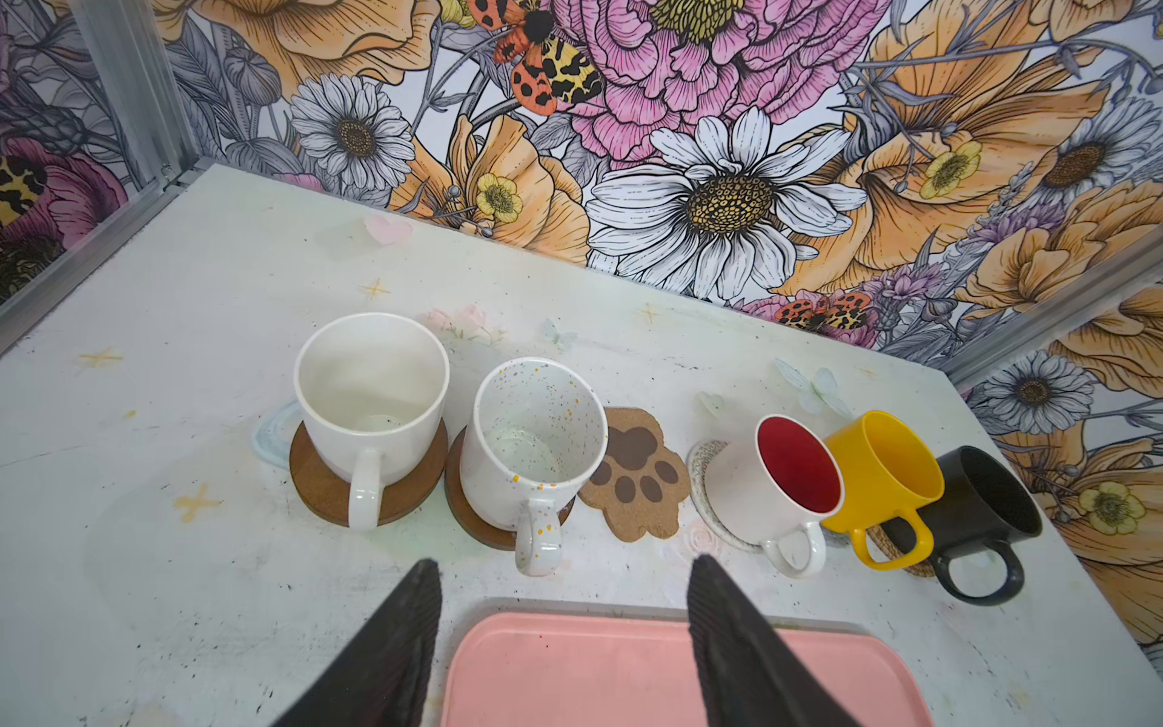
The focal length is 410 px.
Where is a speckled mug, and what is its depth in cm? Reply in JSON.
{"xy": [535, 437], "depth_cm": 34.7}
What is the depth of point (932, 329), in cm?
68.1
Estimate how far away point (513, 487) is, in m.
0.237
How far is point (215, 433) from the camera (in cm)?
29.2
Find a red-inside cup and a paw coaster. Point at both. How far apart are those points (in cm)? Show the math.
Red-inside cup: at (797, 460), depth ≈ 37.6 cm
Paw coaster: at (639, 483), depth ≈ 37.4 cm
Difference in the image plane ≈ 14.7 cm
Depth difference = 37.6 - 37.4 = 0.2 cm
Total distance = sqrt(difference in the image plane^2 + depth difference^2) = sqrt(14.7^2 + 0.2^2) = 14.7 cm
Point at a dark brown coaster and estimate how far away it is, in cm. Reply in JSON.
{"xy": [321, 488], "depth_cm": 28.2}
